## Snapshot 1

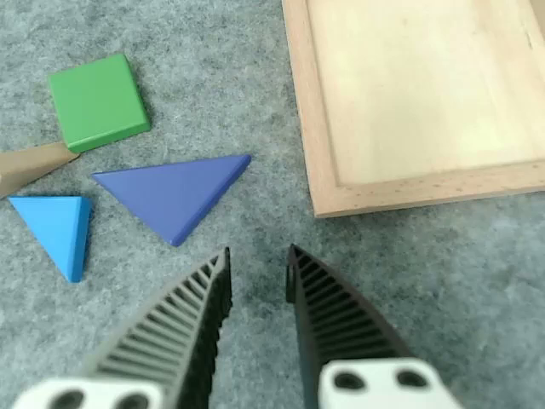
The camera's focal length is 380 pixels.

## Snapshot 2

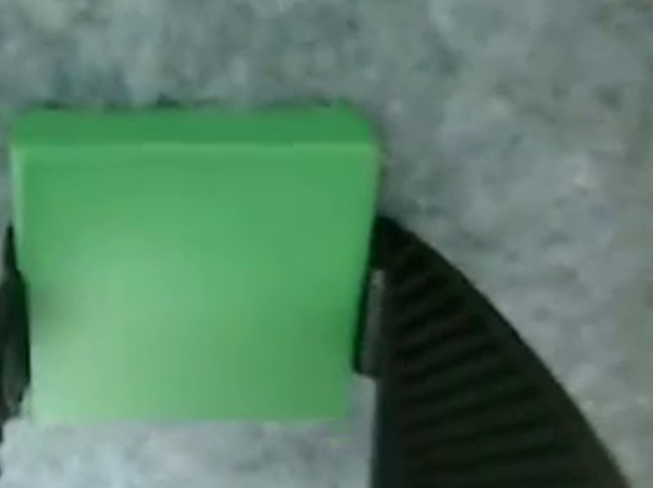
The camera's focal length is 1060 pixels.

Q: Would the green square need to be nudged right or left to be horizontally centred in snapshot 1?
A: right
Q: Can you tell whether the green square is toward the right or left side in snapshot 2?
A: left
